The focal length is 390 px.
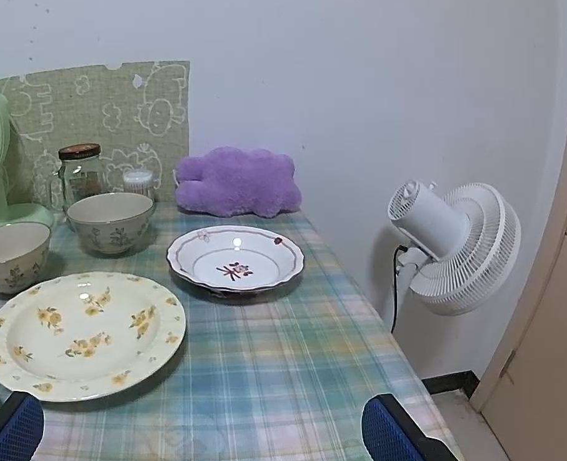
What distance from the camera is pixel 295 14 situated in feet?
2.192

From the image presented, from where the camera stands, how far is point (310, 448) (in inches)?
10.77

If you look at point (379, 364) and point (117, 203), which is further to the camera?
point (117, 203)

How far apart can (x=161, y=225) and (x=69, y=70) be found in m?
0.350

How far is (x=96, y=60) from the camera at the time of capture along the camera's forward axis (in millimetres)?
607

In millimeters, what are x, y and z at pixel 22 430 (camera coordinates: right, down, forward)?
(-66, 51, 73)

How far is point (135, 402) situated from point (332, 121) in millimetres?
654

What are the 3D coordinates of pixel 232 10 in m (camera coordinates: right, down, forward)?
(-0.072, -0.415, 0.638)

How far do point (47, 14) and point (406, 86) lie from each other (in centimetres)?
73.3

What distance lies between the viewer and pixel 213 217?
683 millimetres

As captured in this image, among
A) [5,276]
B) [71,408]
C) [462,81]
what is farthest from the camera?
[462,81]

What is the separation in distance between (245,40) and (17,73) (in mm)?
437

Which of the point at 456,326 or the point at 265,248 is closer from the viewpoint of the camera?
the point at 265,248

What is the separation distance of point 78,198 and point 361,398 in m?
0.517

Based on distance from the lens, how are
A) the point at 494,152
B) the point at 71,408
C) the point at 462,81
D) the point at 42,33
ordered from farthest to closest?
the point at 494,152 > the point at 462,81 > the point at 42,33 > the point at 71,408

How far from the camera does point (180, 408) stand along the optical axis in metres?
0.292

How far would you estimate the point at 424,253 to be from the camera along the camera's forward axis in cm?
75.3

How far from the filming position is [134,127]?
2.222 feet

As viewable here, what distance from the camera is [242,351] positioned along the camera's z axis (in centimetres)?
37.1

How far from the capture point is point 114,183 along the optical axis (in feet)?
2.323

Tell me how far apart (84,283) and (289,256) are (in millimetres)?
266

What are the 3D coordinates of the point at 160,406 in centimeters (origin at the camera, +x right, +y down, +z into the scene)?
(-10.0, 14.9, 29.0)

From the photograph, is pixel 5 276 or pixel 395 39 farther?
pixel 395 39
